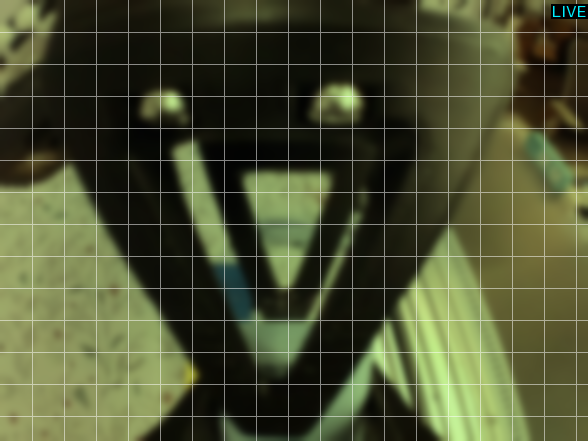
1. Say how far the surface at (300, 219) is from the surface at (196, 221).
I'd say 15.3 centimeters.
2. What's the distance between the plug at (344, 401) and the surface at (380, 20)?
About 8.2 centimeters, straight-line.
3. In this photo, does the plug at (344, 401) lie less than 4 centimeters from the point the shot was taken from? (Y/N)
N.
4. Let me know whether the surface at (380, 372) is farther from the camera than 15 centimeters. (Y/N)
N.
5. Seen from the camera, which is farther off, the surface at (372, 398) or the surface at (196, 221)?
The more distant is the surface at (196, 221).
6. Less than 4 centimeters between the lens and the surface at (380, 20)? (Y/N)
Y.
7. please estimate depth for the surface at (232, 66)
Its depth is about 3.2 centimeters.
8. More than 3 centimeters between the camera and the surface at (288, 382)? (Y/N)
Y.
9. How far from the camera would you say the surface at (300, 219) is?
Maybe 44.8 centimeters.
